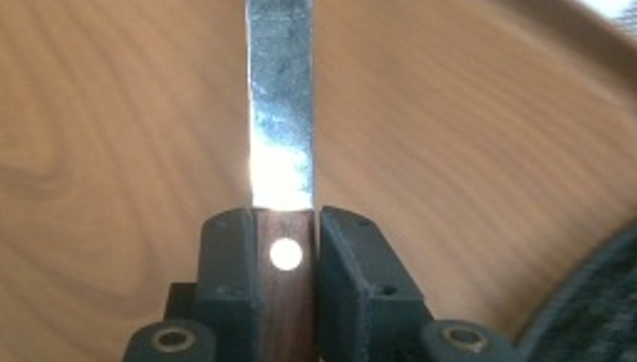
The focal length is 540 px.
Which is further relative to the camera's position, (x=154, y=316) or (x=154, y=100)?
(x=154, y=100)

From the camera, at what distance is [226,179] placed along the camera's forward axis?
155 millimetres

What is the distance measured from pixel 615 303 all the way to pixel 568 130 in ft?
0.18

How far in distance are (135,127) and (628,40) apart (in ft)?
0.46

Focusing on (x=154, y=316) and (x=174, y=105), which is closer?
(x=154, y=316)

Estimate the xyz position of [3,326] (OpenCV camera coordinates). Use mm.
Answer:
(-88, 40, 136)

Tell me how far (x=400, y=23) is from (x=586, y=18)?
0.05 metres

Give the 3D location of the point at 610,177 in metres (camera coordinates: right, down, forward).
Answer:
(0.079, 0.000, 0.161)

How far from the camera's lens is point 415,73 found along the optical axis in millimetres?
170

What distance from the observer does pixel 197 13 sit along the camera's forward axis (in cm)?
17.5

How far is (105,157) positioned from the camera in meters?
0.15

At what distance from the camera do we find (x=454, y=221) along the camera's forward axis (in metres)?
0.15

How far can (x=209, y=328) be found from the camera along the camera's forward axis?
72 millimetres

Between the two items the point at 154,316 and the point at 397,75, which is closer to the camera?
the point at 154,316

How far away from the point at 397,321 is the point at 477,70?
0.11 m

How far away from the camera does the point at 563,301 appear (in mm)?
128

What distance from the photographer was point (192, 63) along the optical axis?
0.17 meters

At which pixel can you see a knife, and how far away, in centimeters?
[281, 112], 10.2 centimeters
